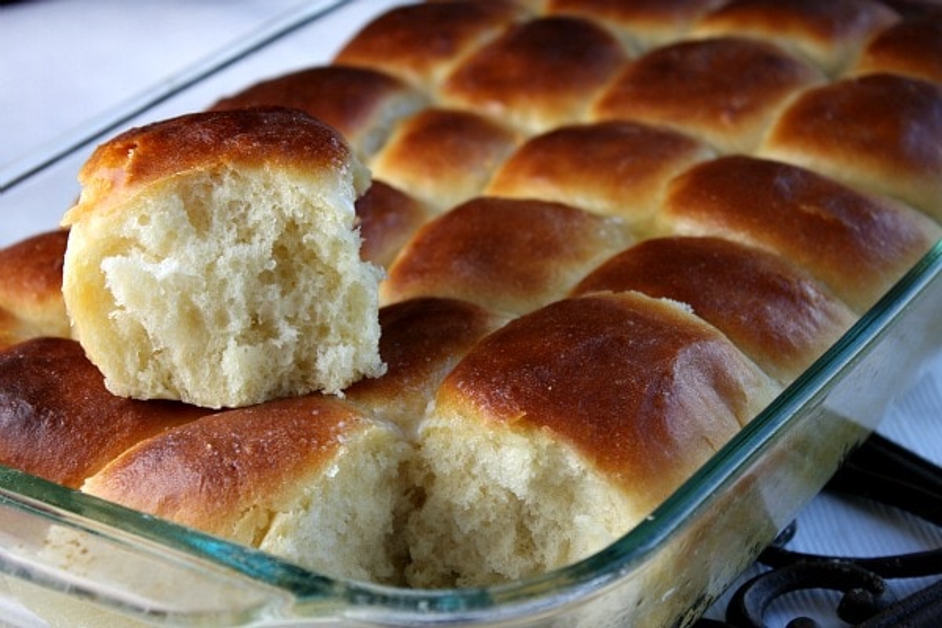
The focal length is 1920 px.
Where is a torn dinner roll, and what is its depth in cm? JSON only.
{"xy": [223, 259], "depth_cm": 36.6}
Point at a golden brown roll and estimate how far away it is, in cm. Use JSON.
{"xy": [570, 434], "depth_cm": 35.1}
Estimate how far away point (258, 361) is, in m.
0.37
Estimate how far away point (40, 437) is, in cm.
37.3
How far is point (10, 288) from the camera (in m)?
0.43
